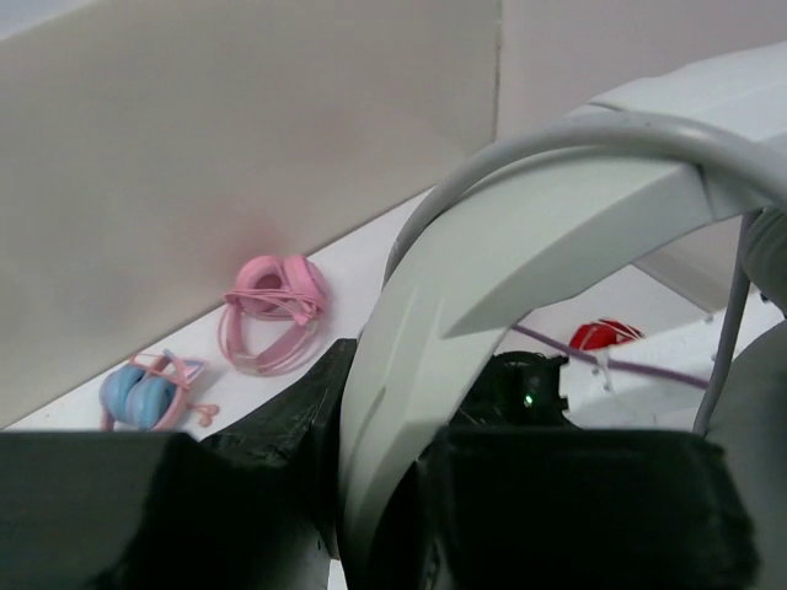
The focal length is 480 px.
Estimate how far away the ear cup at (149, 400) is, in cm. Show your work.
Actual span ~ 5.9 cm
Opposite edges: (132, 389), (165, 412)
Span in pixels = sqrt((165 - 132)**2 + (412 - 389)**2) = 40 px
Depth = focal length * actual span / span in pixels = 480 * 5.9 / 40 = 70.8 cm
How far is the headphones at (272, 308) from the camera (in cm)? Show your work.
Actual span ~ 21.1 cm
Opposite edges: (238, 369), (302, 257)
Span in pixels = sqrt((302 - 238)**2 + (369 - 257)**2) = 129 px
Depth = focal length * actual span / span in pixels = 480 * 21.1 / 129 = 78.5 cm
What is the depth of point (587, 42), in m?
0.771
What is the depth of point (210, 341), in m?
0.850
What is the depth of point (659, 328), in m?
0.795
